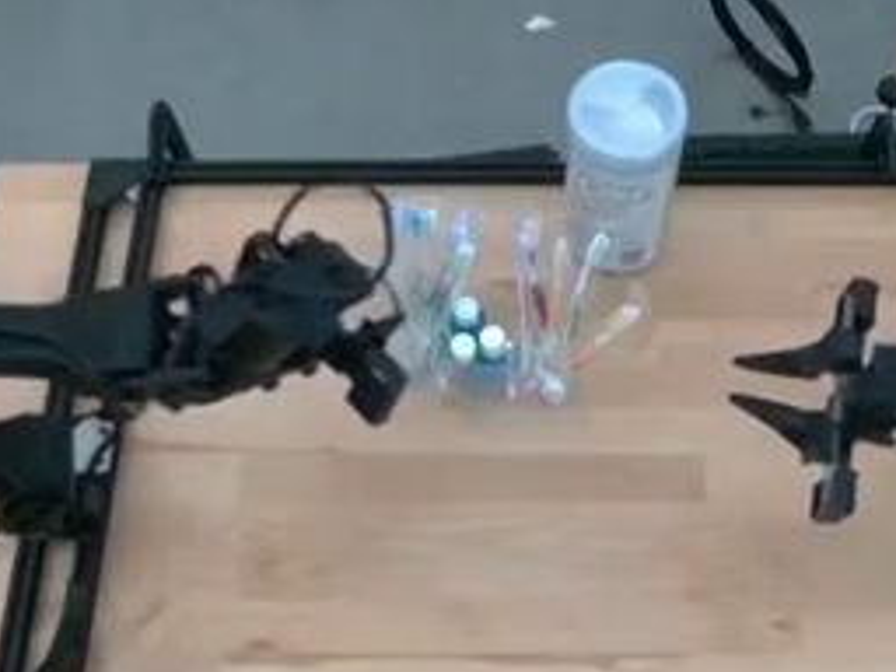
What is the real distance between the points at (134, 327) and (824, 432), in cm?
47.8
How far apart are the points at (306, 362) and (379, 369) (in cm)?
5.8
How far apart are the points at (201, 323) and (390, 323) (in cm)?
19.1
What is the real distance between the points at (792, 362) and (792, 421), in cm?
4.8
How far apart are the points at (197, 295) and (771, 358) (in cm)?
41.0
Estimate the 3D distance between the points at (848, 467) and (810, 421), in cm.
4.3
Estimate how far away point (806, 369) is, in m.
0.83
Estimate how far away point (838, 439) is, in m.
0.80
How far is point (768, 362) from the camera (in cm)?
81.8
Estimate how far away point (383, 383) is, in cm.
84.6
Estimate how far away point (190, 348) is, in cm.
75.2
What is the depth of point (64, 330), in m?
0.73
